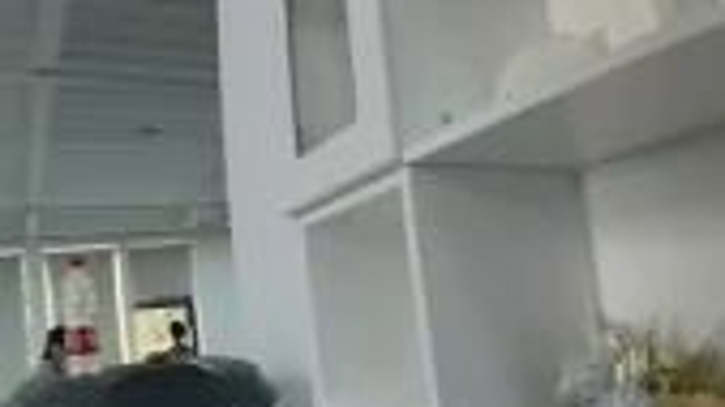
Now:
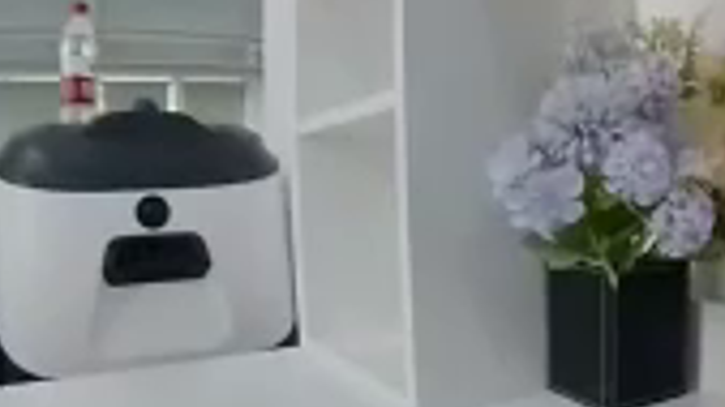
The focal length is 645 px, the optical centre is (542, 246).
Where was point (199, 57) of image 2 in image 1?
[145, 225]
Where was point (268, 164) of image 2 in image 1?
[269, 396]
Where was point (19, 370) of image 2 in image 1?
out of view
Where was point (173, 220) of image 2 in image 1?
out of view
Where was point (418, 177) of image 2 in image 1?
out of view
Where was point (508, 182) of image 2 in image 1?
out of view
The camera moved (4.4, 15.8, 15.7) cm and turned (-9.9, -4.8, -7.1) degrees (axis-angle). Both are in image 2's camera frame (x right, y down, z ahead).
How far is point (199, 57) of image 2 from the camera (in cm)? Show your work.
In image 1: (145, 225)
Lens distortion: too large to triangulate
Depth by eye ≈ 462.3 cm
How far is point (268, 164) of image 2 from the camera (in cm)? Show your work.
In image 1: (269, 396)
Lens distortion: too large to triangulate
Depth by eye ≈ 107.2 cm
